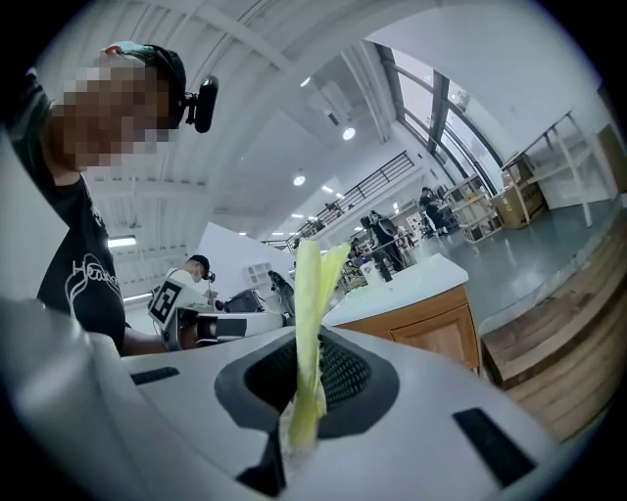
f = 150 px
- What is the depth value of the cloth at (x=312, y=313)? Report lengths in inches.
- 3.3 in
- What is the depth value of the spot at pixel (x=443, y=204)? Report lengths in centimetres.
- 337.4 cm
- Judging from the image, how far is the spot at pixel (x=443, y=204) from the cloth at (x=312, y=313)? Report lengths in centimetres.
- 523.9 cm
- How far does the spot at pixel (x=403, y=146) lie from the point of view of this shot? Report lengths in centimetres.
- 451.4 cm
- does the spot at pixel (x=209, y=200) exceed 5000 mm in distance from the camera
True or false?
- false
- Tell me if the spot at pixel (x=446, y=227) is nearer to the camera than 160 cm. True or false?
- false
